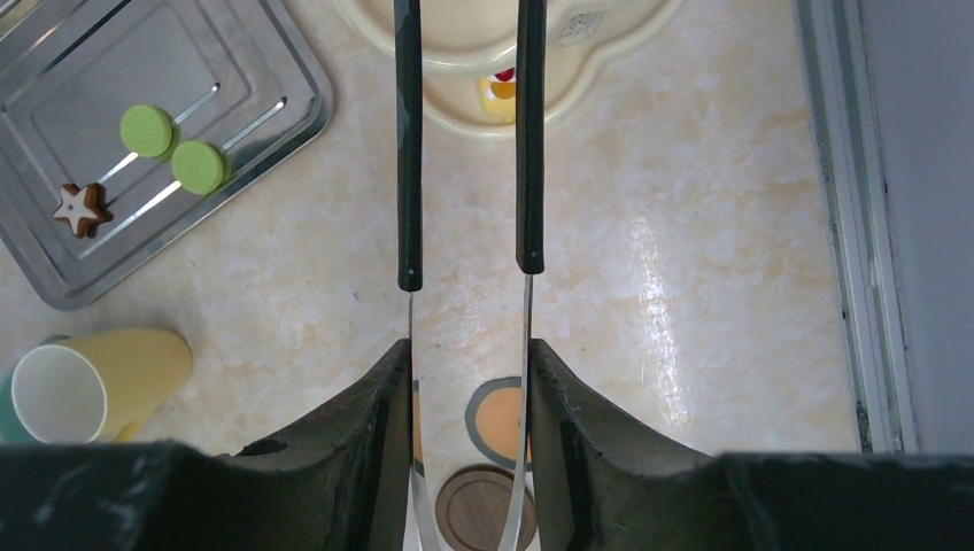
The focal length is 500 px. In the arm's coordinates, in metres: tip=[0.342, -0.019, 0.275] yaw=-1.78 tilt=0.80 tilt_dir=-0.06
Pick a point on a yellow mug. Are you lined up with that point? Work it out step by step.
Yellow mug: pixel (92, 404)
Going straight down, the gripper lands at: (527, 279)
Gap right in the picture ≈ -0.342 m
Gap up in the picture ≈ -0.100 m
Picture right, in the arm's axes = (cos(yaw), sin(yaw)) = (cos(-1.78), sin(-1.78)) = (-0.208, -0.978)
Picture up, in the arm's axes = (-sin(yaw), cos(yaw)) = (0.978, -0.208)
Move = gap right × picture right + gap up × picture up = -0.342 × (-0.208, -0.978) + (-0.100) × (0.978, -0.208) = (-0.027, 0.355) m
Target = tip + move = (0.342, -0.019) + (-0.027, 0.355) = (0.315, 0.336) m
Distance to move = √((-0.027)² + 0.355²) = 0.356 m
Lined up (within 0.02 m)? 0.356 ≥ 0.02, so no
